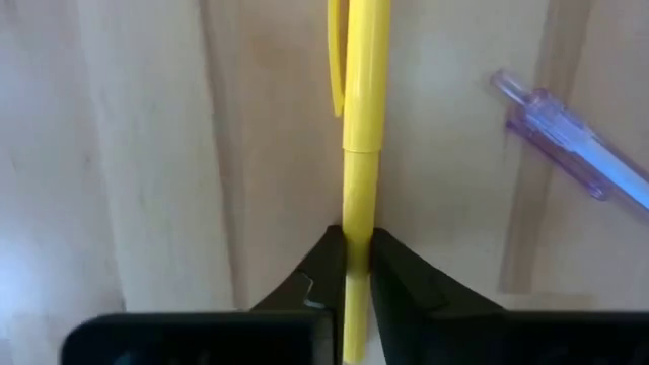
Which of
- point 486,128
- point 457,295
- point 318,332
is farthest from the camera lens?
point 486,128

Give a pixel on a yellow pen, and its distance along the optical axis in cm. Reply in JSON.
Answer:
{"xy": [364, 101], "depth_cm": 8.3}

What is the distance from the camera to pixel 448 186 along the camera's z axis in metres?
0.090

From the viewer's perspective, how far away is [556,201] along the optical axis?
0.092m

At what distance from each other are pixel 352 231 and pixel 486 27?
6.1 cm

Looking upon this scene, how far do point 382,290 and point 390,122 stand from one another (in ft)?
0.142

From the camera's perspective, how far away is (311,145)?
91 millimetres

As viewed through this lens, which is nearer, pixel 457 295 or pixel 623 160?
pixel 457 295

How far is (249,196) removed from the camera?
0.311ft

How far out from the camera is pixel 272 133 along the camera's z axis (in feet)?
0.293

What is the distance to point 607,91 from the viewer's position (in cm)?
8.2

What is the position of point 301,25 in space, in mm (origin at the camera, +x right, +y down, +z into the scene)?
(-6, -39, 80)

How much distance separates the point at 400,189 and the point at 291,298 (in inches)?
1.75

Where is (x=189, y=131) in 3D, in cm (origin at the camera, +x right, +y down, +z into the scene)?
(-3.7, -1.5, 8.8)

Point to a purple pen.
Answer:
(568, 152)

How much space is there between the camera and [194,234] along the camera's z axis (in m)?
0.096

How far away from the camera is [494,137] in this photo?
0.086 metres

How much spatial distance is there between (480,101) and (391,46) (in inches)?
1.04
